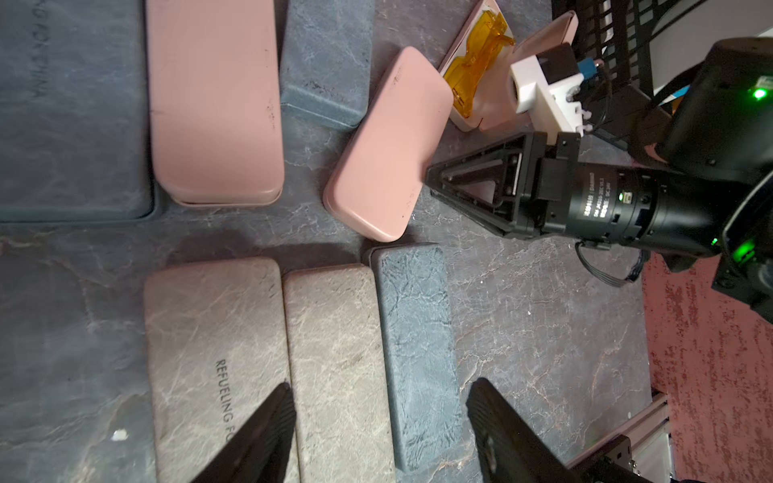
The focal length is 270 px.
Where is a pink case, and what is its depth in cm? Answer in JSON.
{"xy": [374, 185], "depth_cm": 21.1}
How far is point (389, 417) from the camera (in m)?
0.199
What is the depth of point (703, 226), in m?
0.176
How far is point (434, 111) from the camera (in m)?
0.252
